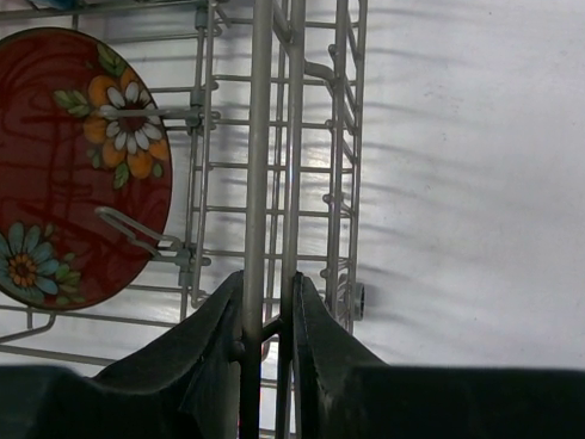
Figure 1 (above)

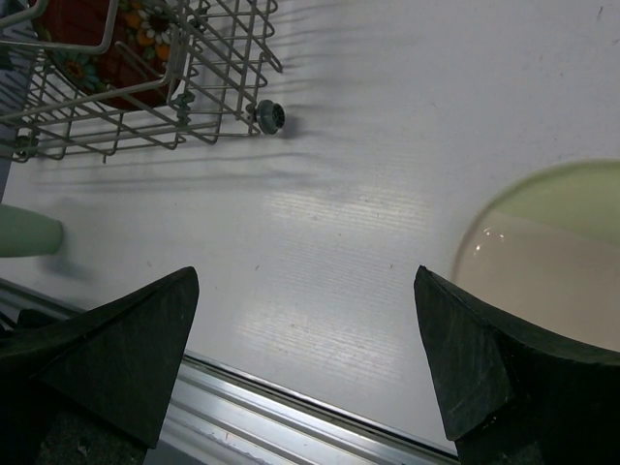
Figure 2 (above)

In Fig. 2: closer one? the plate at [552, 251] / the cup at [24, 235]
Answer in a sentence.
The plate is closer.
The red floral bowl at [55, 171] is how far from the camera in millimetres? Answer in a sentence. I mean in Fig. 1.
It's 250 mm away.
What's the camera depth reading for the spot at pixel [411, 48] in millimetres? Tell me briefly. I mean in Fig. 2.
Maybe 371 mm.
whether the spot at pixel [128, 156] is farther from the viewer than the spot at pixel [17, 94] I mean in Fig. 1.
Yes
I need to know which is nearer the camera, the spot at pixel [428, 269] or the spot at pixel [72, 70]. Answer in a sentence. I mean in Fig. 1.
The spot at pixel [72, 70] is closest.
